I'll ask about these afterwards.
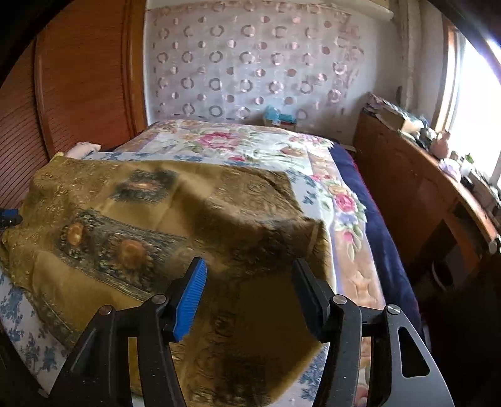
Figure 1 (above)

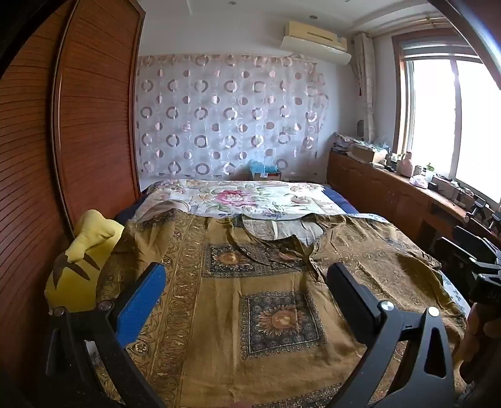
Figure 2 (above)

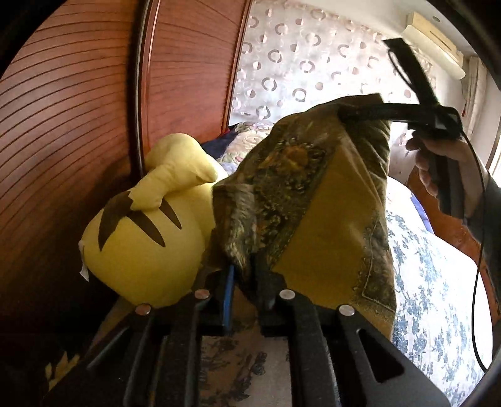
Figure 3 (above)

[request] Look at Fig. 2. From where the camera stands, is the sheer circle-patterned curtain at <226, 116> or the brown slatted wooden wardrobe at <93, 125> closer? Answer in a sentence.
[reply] Between the sheer circle-patterned curtain at <226, 116> and the brown slatted wooden wardrobe at <93, 125>, the one that comes first in depth is the brown slatted wooden wardrobe.
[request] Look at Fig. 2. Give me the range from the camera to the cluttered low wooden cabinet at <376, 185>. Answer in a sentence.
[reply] The cluttered low wooden cabinet at <376, 185> has a depth from the camera of 1.491 m.
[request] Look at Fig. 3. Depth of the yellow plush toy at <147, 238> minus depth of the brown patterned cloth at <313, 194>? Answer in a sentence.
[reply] Depth-wise, the yellow plush toy at <147, 238> exceeds the brown patterned cloth at <313, 194> by 0.088 m.
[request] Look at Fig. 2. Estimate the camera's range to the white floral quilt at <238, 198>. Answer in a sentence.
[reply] The range from the camera to the white floral quilt at <238, 198> is 1.308 m.
